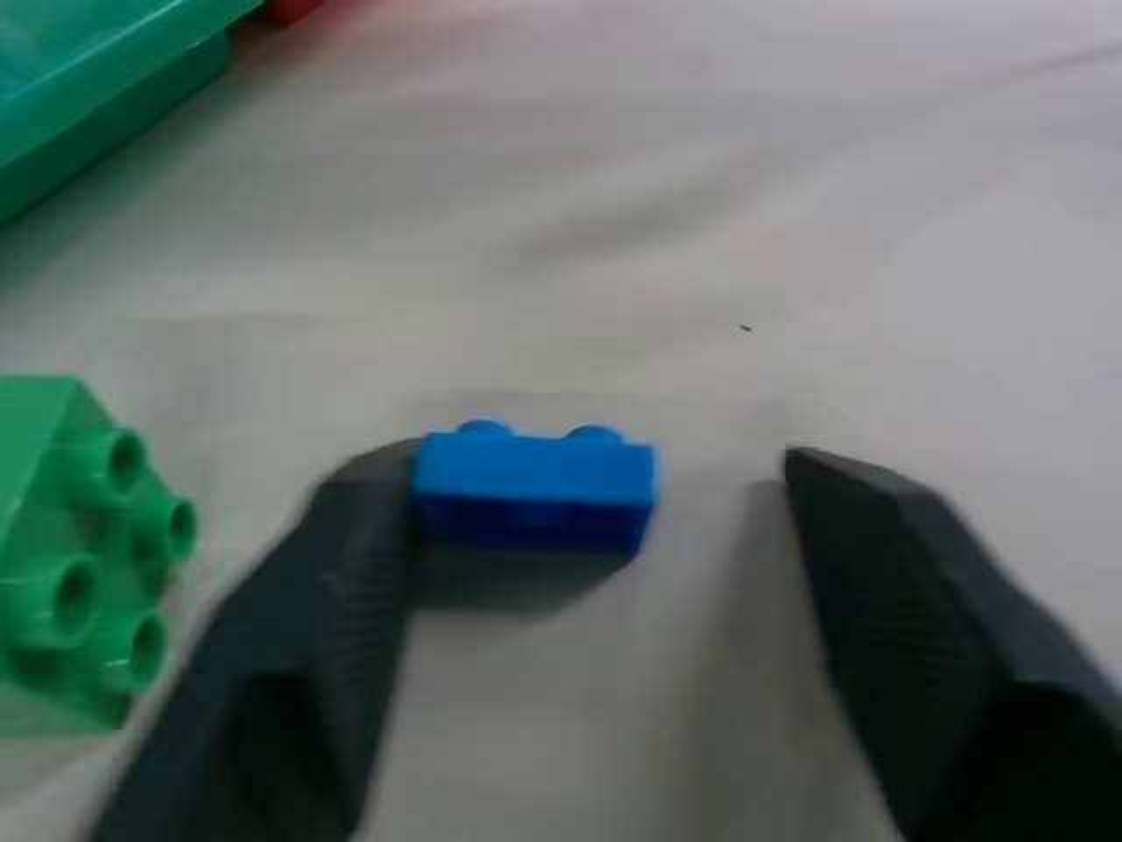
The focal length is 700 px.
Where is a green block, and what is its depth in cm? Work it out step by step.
Position in the image: (95, 534)
Edge pixels: (98, 404), (98, 728)
Apparent span = 728 - 404 = 324 px
Real span ≈ 4.2 cm
Depth = focal length × real span / apparent span = 700 × 4.2 / 324 = 9.1 cm
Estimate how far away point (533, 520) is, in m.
0.095
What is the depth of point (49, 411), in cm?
8.2
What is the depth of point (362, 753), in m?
0.072
